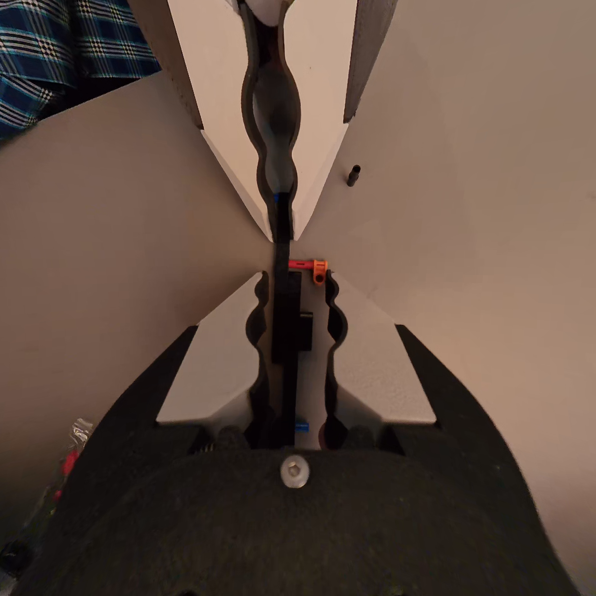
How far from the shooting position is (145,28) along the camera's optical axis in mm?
88

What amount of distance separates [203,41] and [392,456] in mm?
141

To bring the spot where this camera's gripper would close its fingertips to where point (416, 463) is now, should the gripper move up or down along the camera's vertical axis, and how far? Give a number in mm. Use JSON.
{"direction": "down", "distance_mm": 49}

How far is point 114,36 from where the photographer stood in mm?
181

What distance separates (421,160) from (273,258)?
11.3 cm

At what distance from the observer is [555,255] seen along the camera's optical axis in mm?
157

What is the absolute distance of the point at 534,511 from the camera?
0.048 meters

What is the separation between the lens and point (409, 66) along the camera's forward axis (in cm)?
16.2

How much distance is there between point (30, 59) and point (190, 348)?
190mm

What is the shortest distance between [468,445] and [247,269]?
0.437 ft

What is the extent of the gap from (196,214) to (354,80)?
0.111 metres

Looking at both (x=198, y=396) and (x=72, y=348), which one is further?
(x=72, y=348)

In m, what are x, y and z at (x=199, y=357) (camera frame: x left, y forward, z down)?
(0.031, 0.079, 0.019)

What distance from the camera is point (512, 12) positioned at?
0.163 m

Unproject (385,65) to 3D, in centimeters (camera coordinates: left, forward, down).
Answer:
(-5.6, 16.2, -15.0)

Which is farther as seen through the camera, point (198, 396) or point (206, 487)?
point (198, 396)

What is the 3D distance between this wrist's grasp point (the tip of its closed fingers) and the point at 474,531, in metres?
0.126

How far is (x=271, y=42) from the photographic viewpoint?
12.7 cm

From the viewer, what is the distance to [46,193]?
15.8 centimetres

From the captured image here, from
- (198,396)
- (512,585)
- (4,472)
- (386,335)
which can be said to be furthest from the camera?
(4,472)

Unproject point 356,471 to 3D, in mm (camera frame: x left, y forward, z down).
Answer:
(-11, 49, 34)

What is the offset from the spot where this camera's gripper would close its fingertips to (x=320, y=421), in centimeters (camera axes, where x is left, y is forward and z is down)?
(-1.4, 0.2, 9.1)

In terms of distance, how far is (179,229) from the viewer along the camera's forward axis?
0.519ft

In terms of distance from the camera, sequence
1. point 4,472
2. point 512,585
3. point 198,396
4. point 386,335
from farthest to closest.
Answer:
1. point 4,472
2. point 386,335
3. point 198,396
4. point 512,585

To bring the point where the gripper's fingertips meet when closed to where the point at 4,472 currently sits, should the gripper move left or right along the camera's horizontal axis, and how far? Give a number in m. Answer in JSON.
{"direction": "left", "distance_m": 0.179}

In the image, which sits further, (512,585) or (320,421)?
(320,421)
